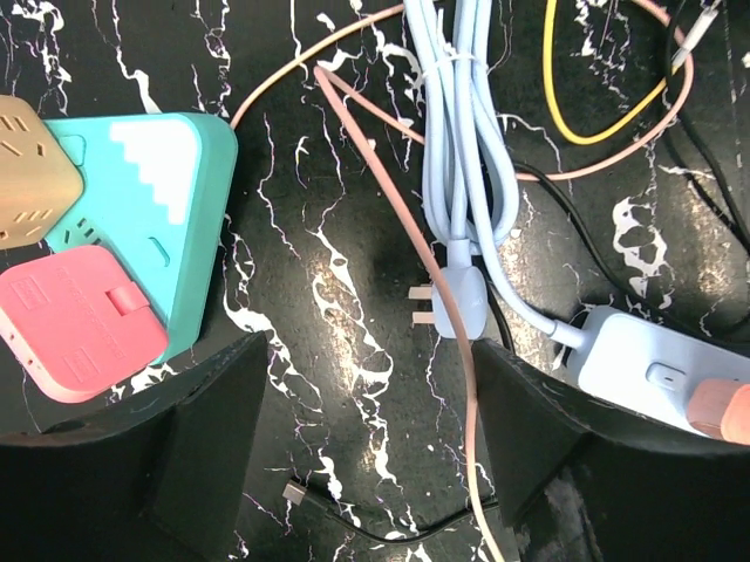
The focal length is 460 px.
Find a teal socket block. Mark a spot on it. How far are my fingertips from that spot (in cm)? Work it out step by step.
Where the fingertips would meet: at (370, 344), depth ~ 14.9 cm
Teal socket block: at (157, 172), depth ~ 21.4 cm
Ahead = object depth - fingertip depth = 21.4 - 14.9 = 6.5 cm
Right of the fingertips ~ -10.1 cm
Down from the fingertips ~ -7.2 cm
Total distance = sqrt(ahead**2 + right**2 + down**2) = sqrt(6.5**2 + (-10.1)**2 + (-7.2)**2) = 14.0 cm
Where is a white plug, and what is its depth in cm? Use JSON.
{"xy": [464, 280], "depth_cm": 22.0}
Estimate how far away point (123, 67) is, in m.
0.26
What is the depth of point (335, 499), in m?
0.28
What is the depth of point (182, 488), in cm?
8.1
